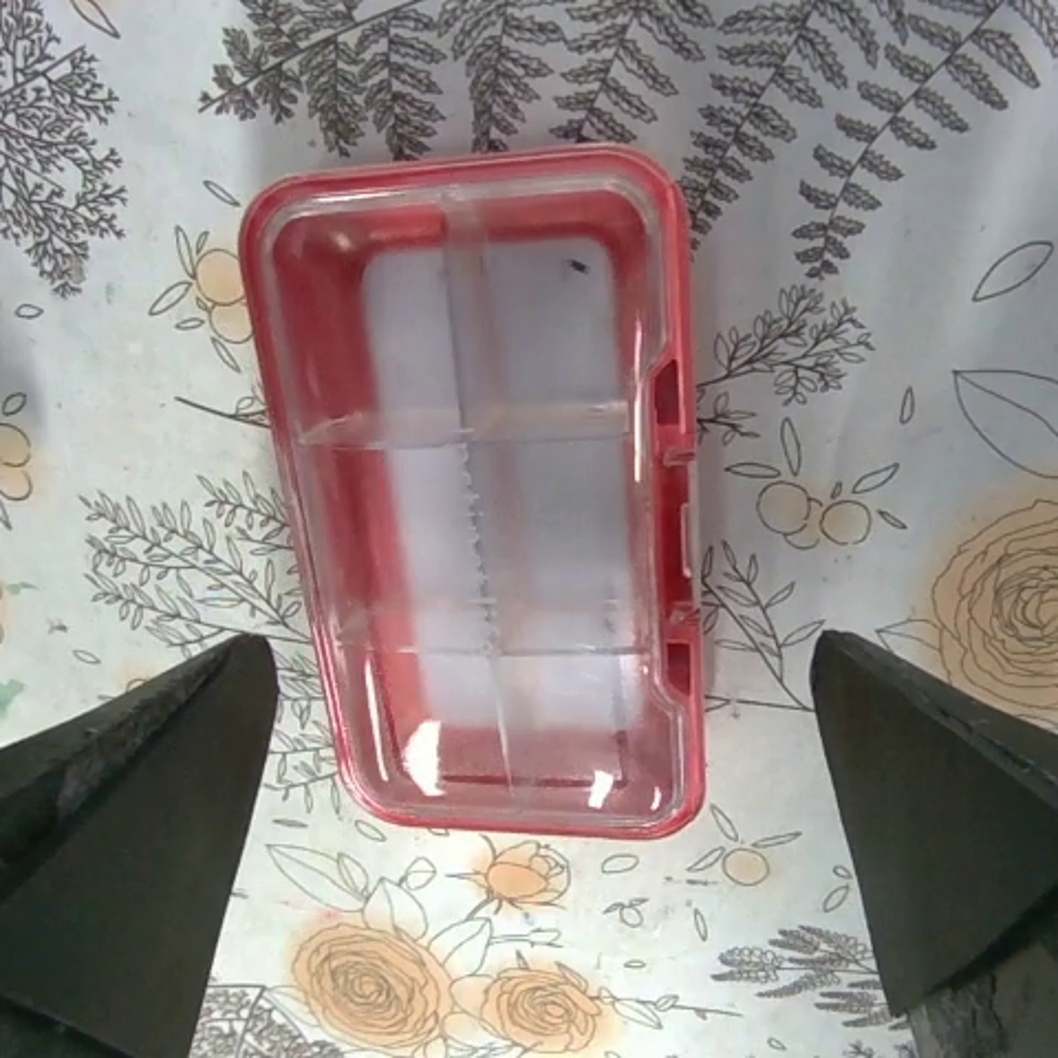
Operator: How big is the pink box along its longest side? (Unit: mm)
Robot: 119 millimeters
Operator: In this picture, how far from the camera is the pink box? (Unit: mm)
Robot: 166 millimeters
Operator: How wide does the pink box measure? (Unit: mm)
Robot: 69 millimeters
